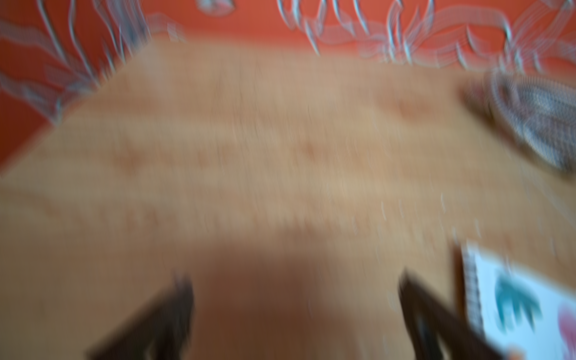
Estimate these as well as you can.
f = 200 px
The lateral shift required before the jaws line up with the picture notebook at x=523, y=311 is 16.2 cm right.
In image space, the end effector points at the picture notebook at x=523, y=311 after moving down.
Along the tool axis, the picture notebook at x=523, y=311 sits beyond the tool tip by 2.2 cm.
